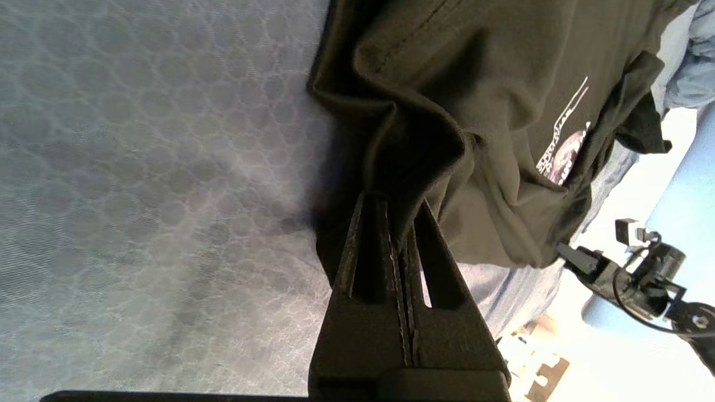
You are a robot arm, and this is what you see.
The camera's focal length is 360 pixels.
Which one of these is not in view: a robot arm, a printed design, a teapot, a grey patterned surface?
Teapot
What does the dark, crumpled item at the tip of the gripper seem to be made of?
It seems to be made of soft fabric.
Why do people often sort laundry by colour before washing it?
To stop dyes running
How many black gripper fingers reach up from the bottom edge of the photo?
Two
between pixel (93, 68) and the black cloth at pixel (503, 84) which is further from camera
the black cloth at pixel (503, 84)
